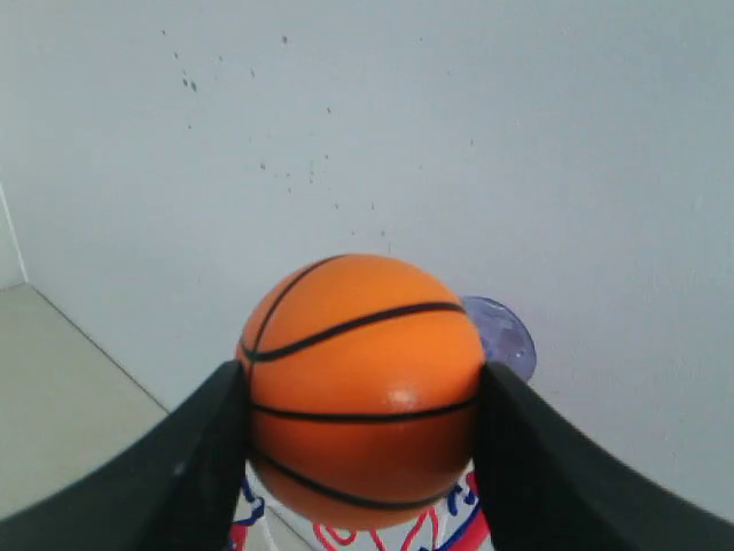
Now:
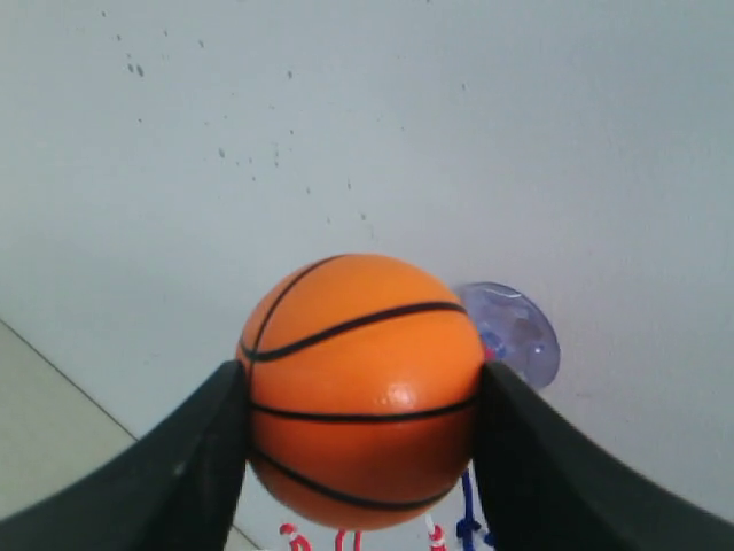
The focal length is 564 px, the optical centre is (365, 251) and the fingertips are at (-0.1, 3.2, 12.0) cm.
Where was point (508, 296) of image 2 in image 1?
[496, 308]
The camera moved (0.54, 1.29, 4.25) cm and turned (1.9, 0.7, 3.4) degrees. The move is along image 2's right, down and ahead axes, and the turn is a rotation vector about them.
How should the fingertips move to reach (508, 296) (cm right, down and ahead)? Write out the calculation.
Same point in image 1: (496, 308)
Lens distortion: small
Without the rotation = (496, 308) rotated by (-1.9, -0.7, -3.4) degrees = (493, 319)
Shift in y = 319 - 296 = 23 px
Pixels from centre = 319 - 251 = 68 px
Depth = (focal length × move down - pixels from centre × move ahead) / shift = (564 × 1.29 - 68 × 4.25) / 23 = (727.56 - 289) / 23 = 438.56 / 23 = 19.1 cm
Right of the camera = (x - centre x) × depth / focal length = (508 - 365) × 19.1 / 564 = 4.8 cm
Down from the camera = (y - centre y) × depth / focal length = (296 - 251) × 19.1 / 564 = 1.5 cm
From the fingertips = (right, down, depth) - fingertips = (4.8, 1.5, 19.1) - (-0.1, 3.2, 12.0) = (4.9, -1.7, 7.1) cm
Between the fingers? no
